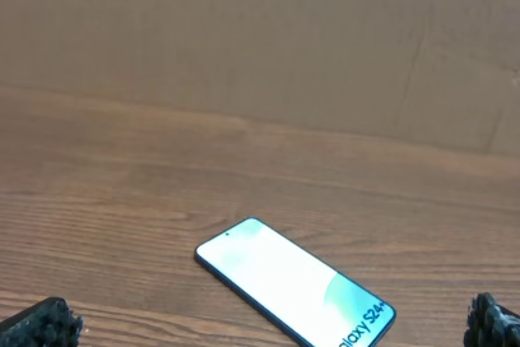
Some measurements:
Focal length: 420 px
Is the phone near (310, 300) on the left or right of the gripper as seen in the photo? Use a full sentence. With respect to the fingers, the phone near (310, 300) is located on the right.
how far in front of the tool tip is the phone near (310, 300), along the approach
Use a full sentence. Along the gripper's pointing direction, the phone near (310, 300) lies ahead of the fingertips by 17.0 centimeters.
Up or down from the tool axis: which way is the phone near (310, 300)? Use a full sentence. For pointing at the phone near (310, 300), the required vertical shift in the gripper's own frame is down.
